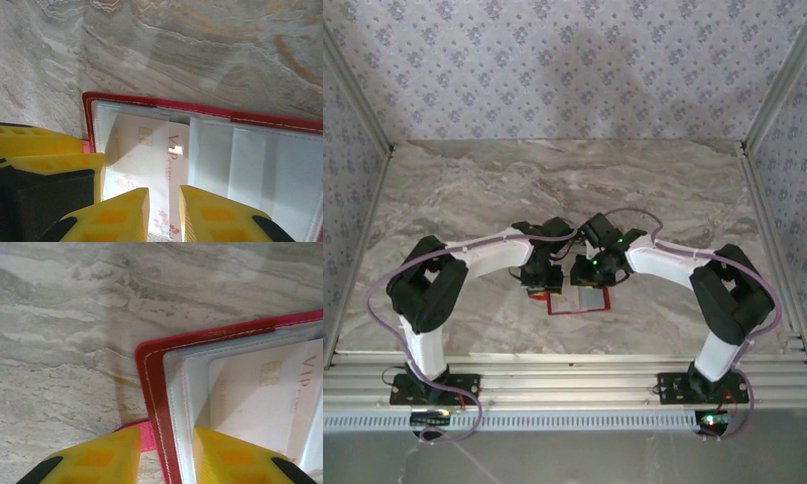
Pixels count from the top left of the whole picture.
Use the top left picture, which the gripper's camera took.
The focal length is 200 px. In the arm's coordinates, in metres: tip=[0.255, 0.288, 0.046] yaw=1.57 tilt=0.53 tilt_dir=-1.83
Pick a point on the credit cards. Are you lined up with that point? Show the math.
Credit cards: pixel (146, 156)
Where the gripper would land: (186, 169)
Offset right in the picture ≈ -0.020 m
Offset up in the picture ≈ 0.009 m
Picture right, in the arm's axes = (cos(yaw), sin(yaw)) = (cos(1.57), sin(1.57)) = (0.001, 1.000)
Picture up, in the arm's axes = (-sin(yaw), cos(yaw)) = (-1.000, 0.001)
Move = offset right × picture right + offset up × picture up = -0.020 × (0.001, 1.000) + 0.009 × (-1.000, 0.001) = (-0.009, -0.020) m
New position = tip + move = (0.255, 0.288) + (-0.009, -0.020) = (0.246, 0.268) m
Distance to move = √((-0.009)² + (-0.020)²) = 0.022 m
Lined up (within 0.02 m)? 0.022 ≥ 0.02, so no
